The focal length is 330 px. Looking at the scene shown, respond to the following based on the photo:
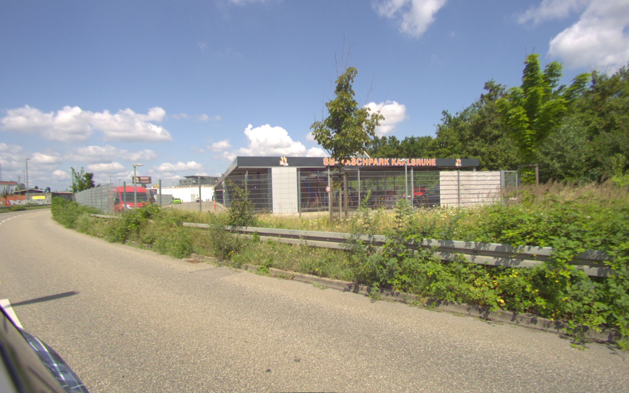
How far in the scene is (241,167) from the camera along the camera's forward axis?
68.9ft

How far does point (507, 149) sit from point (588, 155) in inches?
329

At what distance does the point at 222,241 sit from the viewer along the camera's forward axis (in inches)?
320

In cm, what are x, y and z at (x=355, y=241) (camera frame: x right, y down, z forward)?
(83, 81, 593)

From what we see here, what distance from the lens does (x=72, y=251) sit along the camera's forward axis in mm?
10328

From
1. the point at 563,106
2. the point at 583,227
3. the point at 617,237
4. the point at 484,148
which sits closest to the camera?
the point at 617,237

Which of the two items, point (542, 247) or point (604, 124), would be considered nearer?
point (542, 247)

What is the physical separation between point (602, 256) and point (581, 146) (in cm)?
2289

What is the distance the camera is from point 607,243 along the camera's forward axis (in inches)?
161

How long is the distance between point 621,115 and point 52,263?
36915mm

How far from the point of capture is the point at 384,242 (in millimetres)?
5516

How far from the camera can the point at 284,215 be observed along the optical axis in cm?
1122

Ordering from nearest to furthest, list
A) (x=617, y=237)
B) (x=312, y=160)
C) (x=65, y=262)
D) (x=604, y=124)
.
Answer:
(x=617, y=237) → (x=65, y=262) → (x=312, y=160) → (x=604, y=124)

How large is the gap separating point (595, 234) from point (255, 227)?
6.30 m

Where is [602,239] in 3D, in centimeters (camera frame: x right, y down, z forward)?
(360, 53, 402)

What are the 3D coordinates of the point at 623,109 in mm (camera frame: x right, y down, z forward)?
(23257, -6203, 24209)

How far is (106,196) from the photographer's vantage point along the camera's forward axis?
62.7 ft

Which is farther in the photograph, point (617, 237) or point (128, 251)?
point (128, 251)

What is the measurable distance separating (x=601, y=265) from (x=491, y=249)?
113 centimetres

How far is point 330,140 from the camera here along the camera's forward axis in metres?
9.53

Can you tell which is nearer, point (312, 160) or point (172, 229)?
point (172, 229)

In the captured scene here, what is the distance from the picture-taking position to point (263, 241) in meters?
7.44

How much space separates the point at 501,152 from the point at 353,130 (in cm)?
2635
